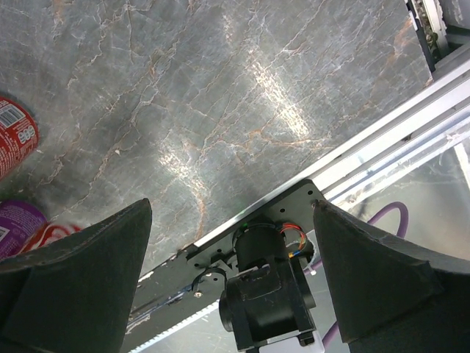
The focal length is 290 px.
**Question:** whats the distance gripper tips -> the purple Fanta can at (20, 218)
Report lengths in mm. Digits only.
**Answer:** 272

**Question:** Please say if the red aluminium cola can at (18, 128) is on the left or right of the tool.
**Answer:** left

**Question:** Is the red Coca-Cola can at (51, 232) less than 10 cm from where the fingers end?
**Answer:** No.

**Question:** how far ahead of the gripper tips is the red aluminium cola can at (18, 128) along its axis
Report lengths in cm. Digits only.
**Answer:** 11.1

